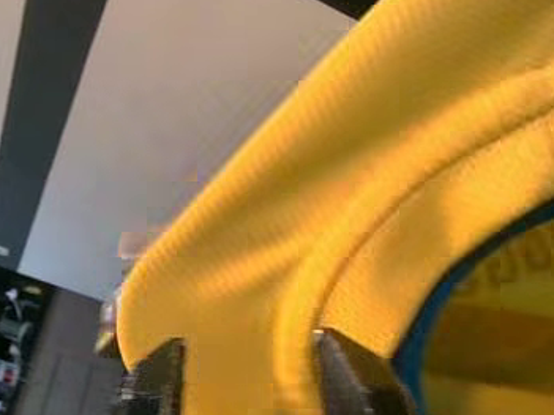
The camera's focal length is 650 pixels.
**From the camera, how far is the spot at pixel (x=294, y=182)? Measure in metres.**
0.116 m

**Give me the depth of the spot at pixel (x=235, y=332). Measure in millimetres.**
121 mm

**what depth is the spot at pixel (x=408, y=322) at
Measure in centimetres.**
12.1 cm

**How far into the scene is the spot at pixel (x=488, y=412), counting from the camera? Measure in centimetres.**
13.5 cm

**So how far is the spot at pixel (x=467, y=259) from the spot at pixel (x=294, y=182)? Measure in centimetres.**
3.4 cm

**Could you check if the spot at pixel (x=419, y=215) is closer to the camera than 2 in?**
No

